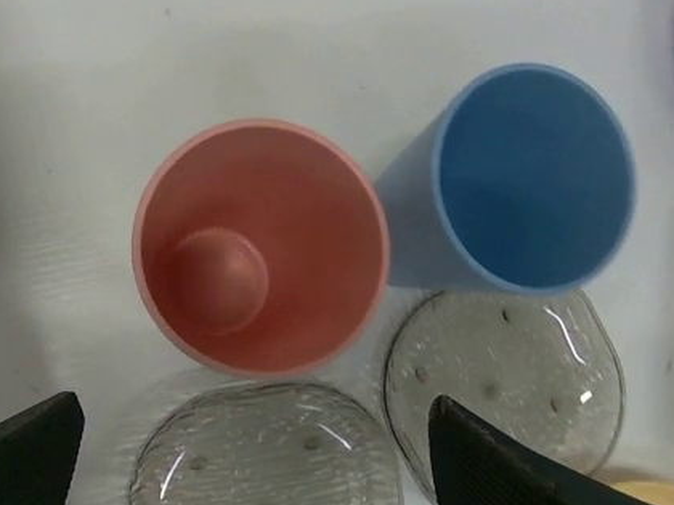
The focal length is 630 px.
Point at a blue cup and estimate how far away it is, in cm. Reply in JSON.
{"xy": [509, 196], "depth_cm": 30.1}
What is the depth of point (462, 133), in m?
0.278
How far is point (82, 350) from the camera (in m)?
0.316
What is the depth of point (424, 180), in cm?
23.0
